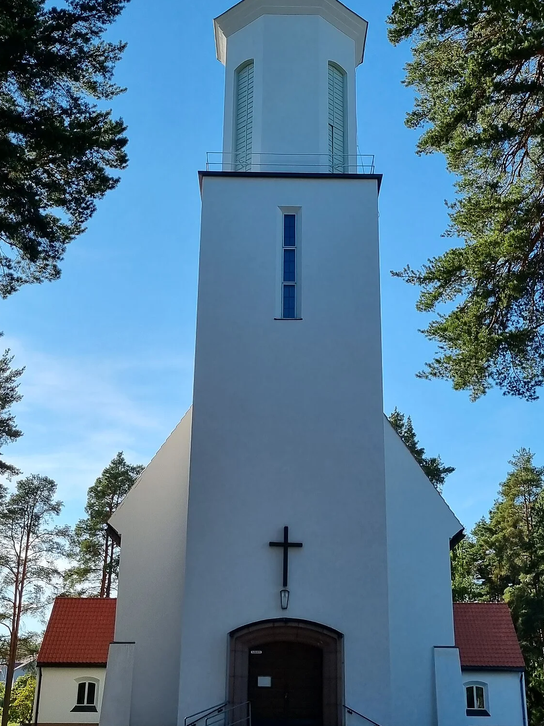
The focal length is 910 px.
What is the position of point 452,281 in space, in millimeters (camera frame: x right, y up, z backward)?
(2734, 1234, -13679)

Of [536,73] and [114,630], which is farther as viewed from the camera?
[114,630]

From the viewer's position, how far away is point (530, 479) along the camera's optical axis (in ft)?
160

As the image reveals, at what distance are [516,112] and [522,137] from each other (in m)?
0.43

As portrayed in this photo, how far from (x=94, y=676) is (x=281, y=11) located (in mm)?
20957

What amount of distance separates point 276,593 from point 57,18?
40.9ft

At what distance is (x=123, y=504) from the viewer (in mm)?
24176

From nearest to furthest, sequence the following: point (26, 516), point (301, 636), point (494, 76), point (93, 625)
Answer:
point (494, 76) → point (301, 636) → point (93, 625) → point (26, 516)

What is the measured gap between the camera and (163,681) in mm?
22021

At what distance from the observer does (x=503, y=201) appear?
13068 millimetres

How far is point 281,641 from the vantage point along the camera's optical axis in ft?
66.4

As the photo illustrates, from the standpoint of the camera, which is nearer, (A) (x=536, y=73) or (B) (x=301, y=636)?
(A) (x=536, y=73)

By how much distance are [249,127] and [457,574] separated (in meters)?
33.6

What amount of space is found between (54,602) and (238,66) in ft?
62.6

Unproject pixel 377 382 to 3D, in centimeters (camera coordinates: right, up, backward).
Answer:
(250, -43, -2155)

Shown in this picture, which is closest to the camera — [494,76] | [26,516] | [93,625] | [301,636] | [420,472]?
[494,76]

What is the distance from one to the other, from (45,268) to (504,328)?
25.2 feet

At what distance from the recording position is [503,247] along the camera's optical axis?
12.4 metres

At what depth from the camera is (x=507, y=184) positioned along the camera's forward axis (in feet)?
44.6

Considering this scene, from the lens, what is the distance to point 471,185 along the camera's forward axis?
14.1m

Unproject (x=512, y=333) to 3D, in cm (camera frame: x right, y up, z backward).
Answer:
(333, 42, -1249)

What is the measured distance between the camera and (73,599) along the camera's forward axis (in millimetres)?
31939
